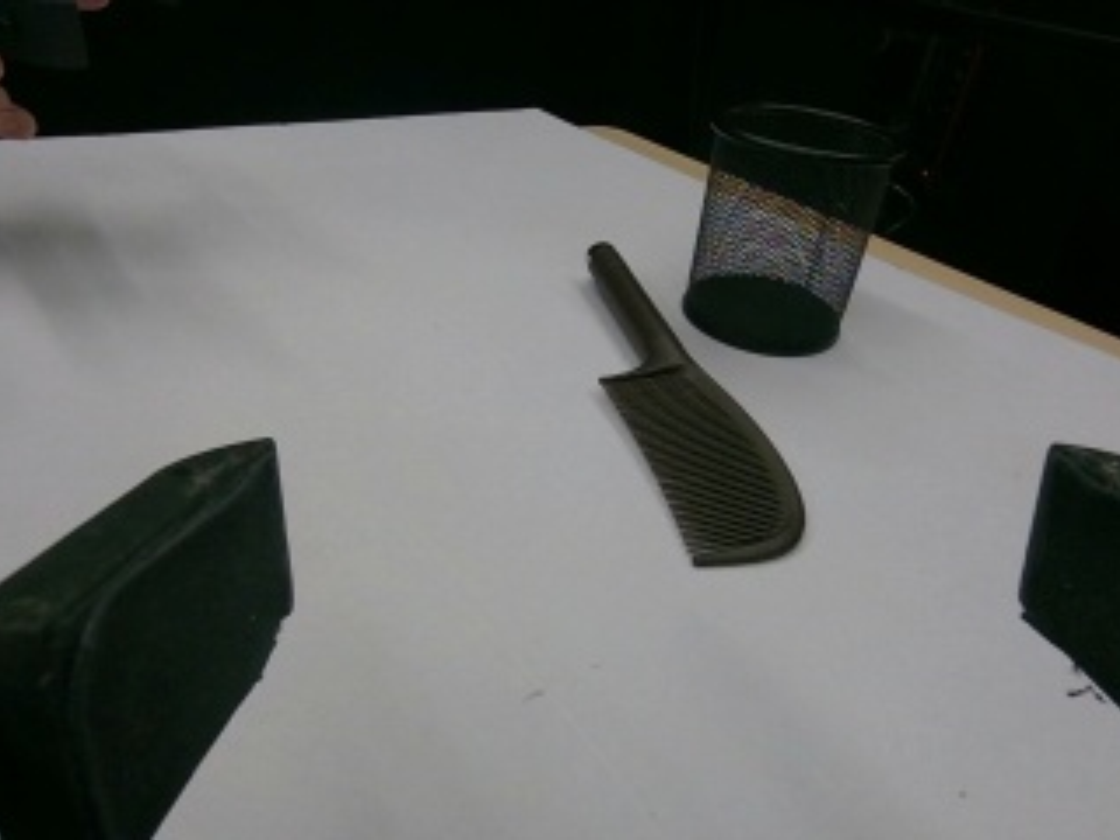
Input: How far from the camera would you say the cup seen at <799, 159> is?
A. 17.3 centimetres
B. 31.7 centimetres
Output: B.
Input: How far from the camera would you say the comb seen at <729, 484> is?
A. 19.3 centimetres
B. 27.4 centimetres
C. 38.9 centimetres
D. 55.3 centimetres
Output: B.
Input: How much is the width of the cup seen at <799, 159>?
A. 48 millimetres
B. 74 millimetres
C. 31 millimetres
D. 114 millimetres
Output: B.
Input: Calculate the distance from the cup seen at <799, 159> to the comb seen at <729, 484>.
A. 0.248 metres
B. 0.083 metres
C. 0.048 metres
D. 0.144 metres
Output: D.
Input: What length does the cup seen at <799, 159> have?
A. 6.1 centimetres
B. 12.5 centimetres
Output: B.
